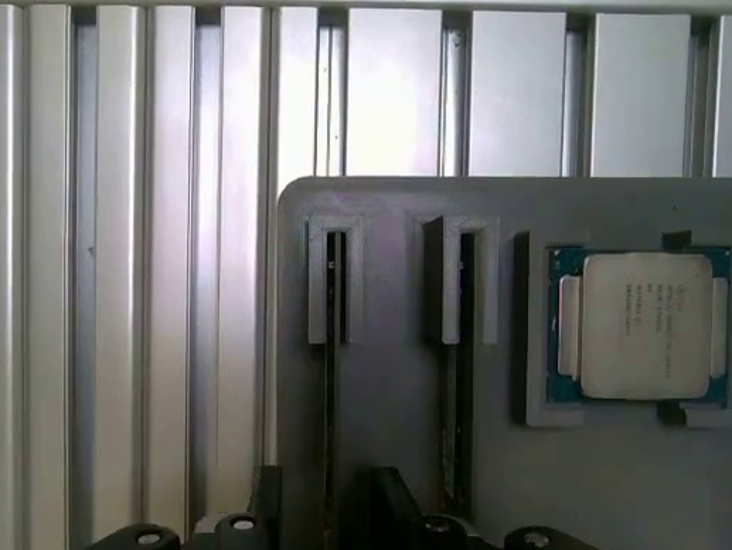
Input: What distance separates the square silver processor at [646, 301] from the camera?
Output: 0.159m
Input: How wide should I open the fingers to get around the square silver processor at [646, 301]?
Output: 0.038m
